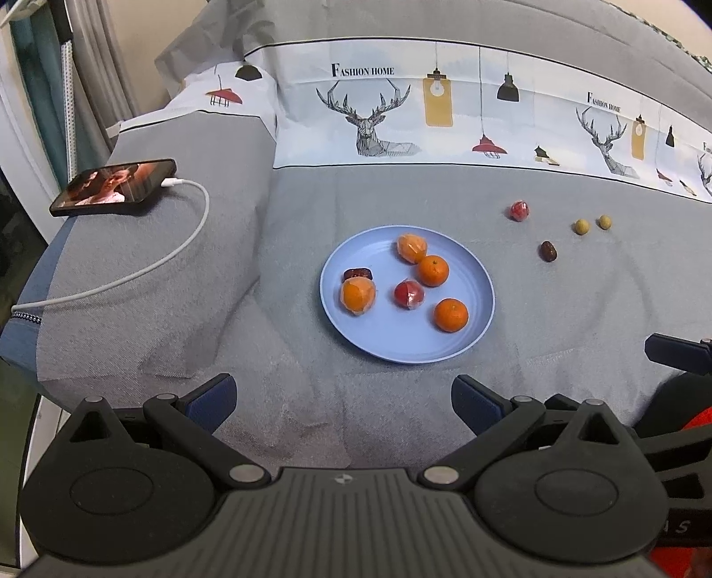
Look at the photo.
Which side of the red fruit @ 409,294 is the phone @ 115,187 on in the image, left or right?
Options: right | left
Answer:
left
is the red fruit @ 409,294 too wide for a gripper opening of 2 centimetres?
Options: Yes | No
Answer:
Yes
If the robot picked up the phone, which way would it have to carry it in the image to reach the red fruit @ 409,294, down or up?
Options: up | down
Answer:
down
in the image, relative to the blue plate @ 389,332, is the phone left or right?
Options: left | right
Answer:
left
